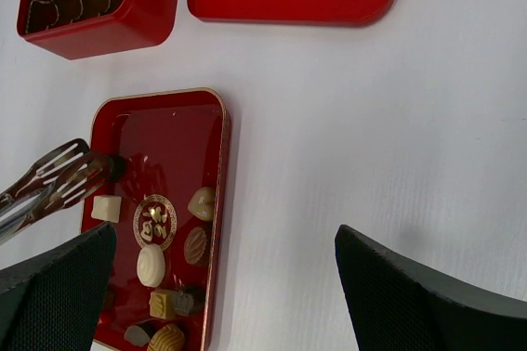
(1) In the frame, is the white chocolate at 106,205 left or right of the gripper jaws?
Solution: left
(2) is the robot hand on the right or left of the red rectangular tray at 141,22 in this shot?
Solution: right
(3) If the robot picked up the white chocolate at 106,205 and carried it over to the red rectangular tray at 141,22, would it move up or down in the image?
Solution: up
